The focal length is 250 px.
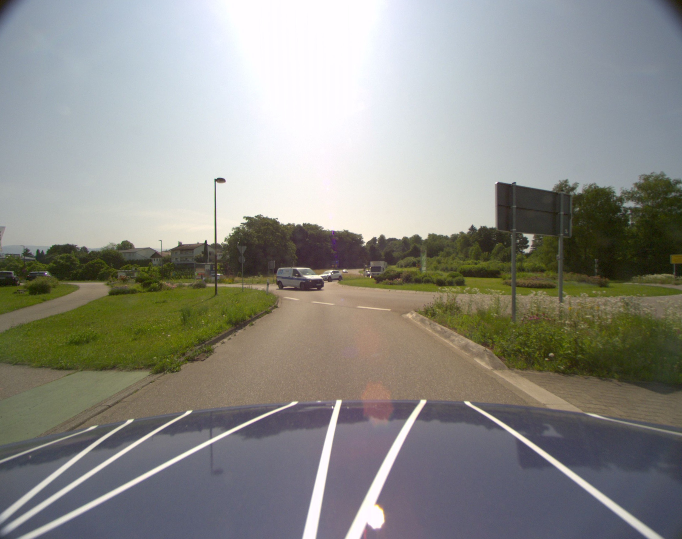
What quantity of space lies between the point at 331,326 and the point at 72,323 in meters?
10.3

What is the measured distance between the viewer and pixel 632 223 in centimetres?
4402

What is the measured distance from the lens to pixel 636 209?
41.8 metres

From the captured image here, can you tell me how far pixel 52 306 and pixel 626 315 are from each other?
2414cm

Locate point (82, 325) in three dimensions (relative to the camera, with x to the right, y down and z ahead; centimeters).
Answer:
(-1011, 217, 961)

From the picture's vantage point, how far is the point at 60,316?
11140 millimetres

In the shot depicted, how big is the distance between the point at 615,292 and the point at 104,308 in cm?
3094

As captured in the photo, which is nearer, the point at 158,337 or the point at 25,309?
the point at 158,337

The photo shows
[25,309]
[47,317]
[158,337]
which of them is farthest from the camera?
[25,309]

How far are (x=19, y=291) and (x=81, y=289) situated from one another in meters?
4.40

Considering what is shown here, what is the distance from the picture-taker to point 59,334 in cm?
780

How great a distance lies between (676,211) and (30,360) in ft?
234

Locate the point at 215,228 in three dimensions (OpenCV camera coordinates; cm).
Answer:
(-868, -278, 1720)

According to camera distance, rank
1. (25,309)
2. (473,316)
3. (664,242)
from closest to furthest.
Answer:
1. (473,316)
2. (25,309)
3. (664,242)

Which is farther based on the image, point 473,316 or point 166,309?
point 166,309

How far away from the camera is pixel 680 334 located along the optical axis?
5593 mm

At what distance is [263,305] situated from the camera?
10347mm

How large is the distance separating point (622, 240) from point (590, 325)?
6094 cm

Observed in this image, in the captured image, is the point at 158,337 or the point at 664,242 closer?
the point at 158,337

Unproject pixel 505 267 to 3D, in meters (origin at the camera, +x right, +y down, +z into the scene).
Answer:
(38.44, -0.42, 58.51)

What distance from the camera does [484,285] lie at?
20.3 meters

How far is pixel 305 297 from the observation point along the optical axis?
15358mm

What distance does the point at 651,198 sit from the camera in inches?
1717
